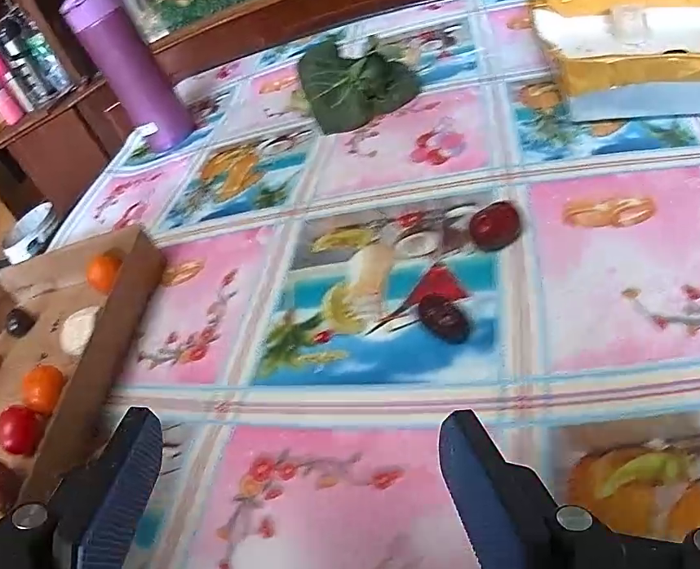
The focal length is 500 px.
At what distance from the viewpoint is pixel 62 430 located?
229 millimetres

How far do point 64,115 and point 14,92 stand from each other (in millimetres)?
403

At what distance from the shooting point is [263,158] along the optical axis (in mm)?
420

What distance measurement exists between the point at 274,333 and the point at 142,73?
0.377 m

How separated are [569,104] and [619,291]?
0.486ft

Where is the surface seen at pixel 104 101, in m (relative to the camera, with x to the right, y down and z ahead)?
(-0.754, -0.577, 1.356)

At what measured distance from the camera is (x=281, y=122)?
18.20 inches

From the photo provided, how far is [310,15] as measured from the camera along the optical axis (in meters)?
1.189

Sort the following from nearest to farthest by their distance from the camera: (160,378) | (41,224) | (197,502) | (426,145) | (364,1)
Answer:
(197,502), (160,378), (426,145), (364,1), (41,224)

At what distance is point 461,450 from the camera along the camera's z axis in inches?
4.10

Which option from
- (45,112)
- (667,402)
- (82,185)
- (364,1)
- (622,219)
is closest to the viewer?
(667,402)

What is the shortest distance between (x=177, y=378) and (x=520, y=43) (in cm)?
40.8

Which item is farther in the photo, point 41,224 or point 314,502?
point 41,224

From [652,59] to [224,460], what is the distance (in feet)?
1.087

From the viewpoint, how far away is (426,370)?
219 millimetres

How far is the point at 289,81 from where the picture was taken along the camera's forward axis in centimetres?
53.1

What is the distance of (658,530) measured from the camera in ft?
0.442

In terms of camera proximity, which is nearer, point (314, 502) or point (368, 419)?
point (314, 502)

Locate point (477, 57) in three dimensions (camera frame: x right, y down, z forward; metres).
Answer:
(0.122, -0.209, 0.422)

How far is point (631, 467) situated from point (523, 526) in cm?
11.2

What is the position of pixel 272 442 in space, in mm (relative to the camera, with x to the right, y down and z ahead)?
(-34, 72, 218)

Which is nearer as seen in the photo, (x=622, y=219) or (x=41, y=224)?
(x=622, y=219)

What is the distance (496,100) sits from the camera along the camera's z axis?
0.357 metres
